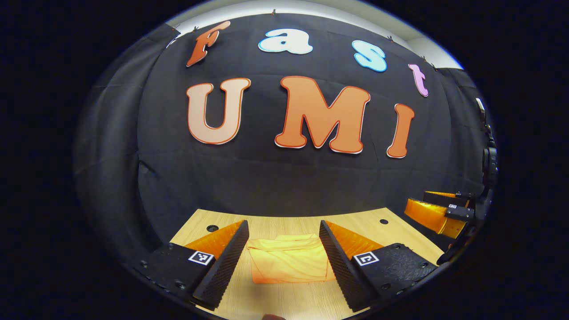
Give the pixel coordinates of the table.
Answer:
[284,300]

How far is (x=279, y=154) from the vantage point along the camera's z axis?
0.574 meters

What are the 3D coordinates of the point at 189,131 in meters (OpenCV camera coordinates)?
(-0.407, -0.152, 0.496)

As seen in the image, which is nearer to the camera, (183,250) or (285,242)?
(183,250)

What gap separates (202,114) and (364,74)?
0.754 m

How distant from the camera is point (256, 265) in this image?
0.346 metres

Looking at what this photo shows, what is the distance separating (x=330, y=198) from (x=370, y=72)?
0.757 metres

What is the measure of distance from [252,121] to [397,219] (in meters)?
0.958

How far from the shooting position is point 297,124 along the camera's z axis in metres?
0.529

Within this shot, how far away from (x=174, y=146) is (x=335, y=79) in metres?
0.780

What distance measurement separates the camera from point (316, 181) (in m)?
0.632

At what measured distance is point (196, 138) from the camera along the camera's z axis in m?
0.506

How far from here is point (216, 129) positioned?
0.507 metres

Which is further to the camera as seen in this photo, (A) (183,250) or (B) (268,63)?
(B) (268,63)

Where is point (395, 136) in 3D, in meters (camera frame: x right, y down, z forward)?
(0.589, -0.159, 0.569)

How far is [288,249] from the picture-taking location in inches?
17.29

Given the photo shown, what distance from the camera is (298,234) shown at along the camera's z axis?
53.8 centimetres

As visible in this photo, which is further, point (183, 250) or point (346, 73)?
point (346, 73)
